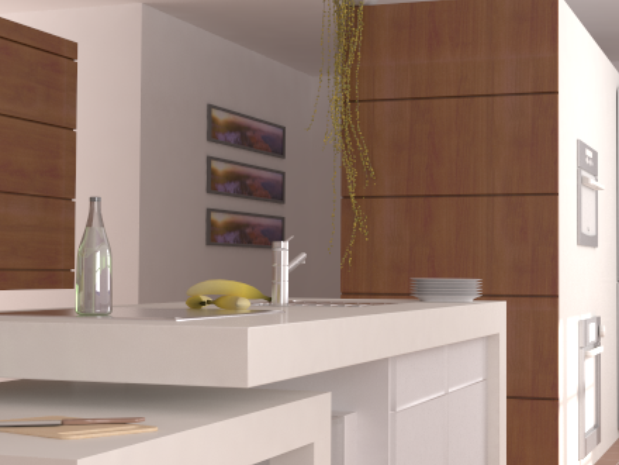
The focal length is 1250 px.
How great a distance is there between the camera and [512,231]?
495 centimetres

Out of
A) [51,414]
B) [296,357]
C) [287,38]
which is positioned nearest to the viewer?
[51,414]

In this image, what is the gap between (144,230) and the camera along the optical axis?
7520 millimetres

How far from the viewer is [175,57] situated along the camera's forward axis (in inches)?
312

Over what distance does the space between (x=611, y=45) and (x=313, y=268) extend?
9.90 feet

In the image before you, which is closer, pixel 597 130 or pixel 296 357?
pixel 296 357

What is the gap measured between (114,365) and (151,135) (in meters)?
5.56

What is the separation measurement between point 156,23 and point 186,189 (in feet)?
3.58

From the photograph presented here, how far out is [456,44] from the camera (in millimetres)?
5056

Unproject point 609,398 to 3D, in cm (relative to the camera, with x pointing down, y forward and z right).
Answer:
(85, 643, 154)

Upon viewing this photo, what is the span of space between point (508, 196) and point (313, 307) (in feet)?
6.47

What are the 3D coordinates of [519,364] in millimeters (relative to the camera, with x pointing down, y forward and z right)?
(518, 4927, 829)

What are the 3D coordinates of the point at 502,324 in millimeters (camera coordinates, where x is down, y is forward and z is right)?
(297, 4027, 624)

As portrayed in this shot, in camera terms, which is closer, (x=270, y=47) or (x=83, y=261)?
(x=83, y=261)

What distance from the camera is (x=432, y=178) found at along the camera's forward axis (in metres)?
5.07

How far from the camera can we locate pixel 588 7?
7.56 meters

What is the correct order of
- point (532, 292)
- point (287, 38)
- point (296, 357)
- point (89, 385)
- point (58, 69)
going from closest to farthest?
point (296, 357), point (89, 385), point (532, 292), point (58, 69), point (287, 38)

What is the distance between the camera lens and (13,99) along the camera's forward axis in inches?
219

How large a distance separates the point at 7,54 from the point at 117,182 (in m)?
2.06

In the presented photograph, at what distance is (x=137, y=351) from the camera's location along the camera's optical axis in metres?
2.13

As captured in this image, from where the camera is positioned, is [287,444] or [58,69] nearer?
[287,444]

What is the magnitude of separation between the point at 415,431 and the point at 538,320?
6.07 feet

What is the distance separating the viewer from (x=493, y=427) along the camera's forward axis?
13.0 ft
